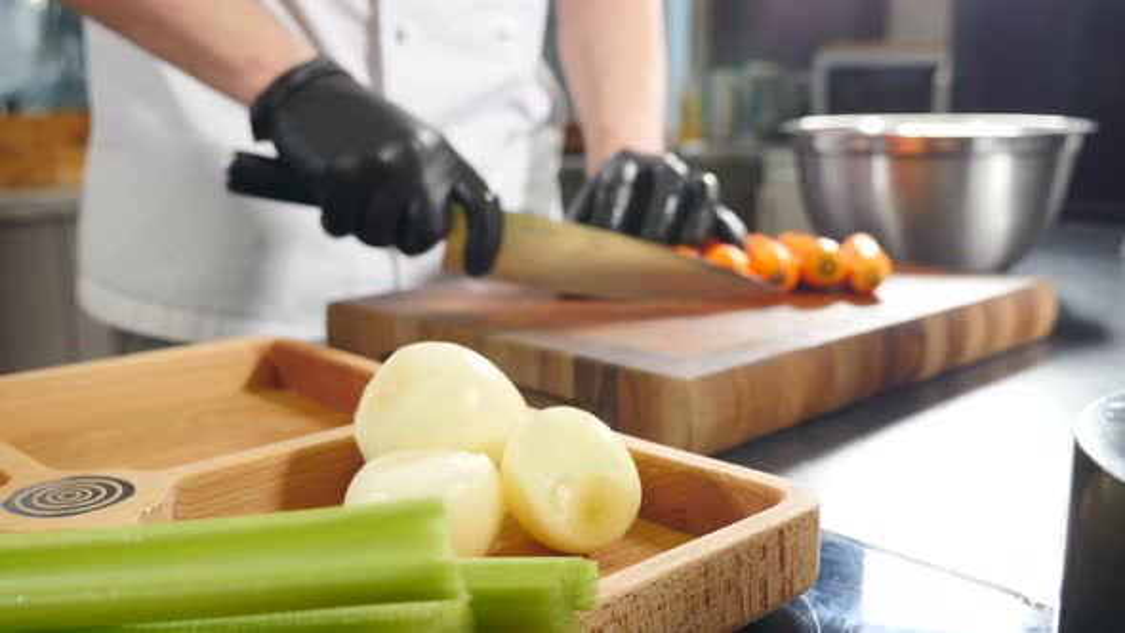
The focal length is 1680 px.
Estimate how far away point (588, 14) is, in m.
1.368
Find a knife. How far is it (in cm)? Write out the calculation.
Position in the image: (548, 252)
Opposite edges: (227, 176), (773, 294)
Apparent span = sqrt((773 - 227)**2 + (294 - 176)**2) = 559 px
Actual span ~ 34.5 cm
Depth = focal length * actual span / apparent span = 1680 * 34.5 / 559 = 103.7 cm
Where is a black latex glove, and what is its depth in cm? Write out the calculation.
Position in the image: (372, 164)
Opposite edges: (265, 90), (496, 250)
Apparent span = sqrt((496 - 265)**2 + (250 - 90)**2) = 281 px
Actual span ~ 16.8 cm
Depth = focal length * actual span / apparent span = 1680 * 16.8 / 281 = 100.4 cm
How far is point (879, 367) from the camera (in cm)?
95.8
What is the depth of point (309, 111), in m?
1.010
